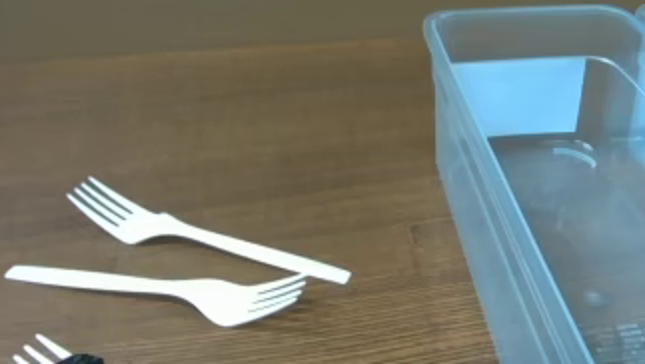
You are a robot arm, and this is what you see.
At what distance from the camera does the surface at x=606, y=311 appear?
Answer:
30.8 centimetres.
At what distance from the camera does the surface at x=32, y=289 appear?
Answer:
36.4 centimetres.
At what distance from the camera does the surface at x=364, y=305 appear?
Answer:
33.0 centimetres.
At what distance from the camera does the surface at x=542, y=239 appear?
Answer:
35.5 centimetres.
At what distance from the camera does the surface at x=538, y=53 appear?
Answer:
39.3 centimetres.
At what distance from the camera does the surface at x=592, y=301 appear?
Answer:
31.5 centimetres.
